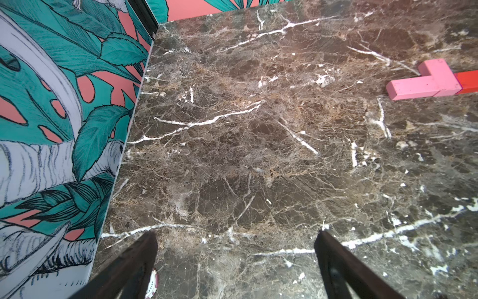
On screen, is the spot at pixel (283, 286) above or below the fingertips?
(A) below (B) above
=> A
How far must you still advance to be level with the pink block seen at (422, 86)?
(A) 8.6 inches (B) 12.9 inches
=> A
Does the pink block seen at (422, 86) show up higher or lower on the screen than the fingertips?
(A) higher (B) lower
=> A
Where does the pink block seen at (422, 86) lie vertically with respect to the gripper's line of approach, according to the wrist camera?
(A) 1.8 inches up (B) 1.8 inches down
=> A
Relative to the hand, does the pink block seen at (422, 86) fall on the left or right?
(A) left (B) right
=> B
